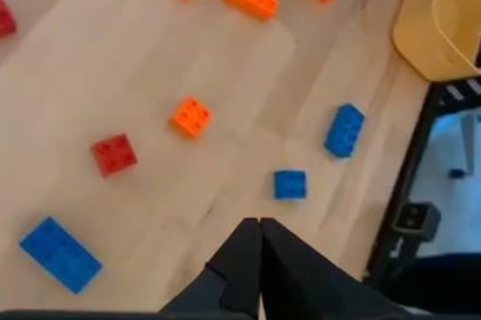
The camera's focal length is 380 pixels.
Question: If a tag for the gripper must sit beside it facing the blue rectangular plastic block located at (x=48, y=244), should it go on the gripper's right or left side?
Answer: left

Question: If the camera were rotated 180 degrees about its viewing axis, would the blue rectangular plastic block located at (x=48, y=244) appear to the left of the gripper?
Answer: no

